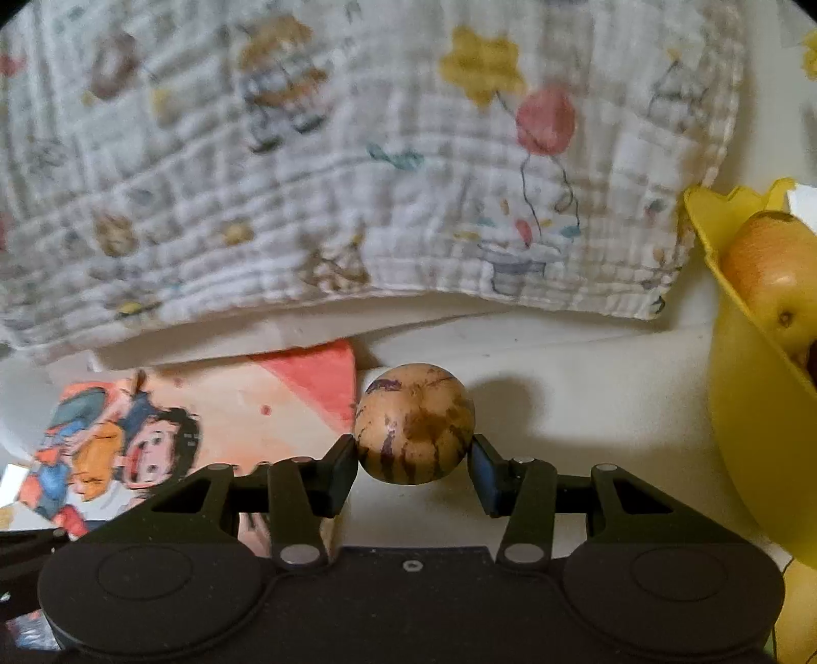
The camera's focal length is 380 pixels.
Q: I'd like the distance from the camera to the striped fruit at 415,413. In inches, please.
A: 4.9 in
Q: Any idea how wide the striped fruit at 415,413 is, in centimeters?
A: 4.3 cm
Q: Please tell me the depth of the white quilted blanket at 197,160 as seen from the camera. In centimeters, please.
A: 13.1 cm
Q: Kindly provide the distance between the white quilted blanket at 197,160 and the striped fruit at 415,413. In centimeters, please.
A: 14.0 cm
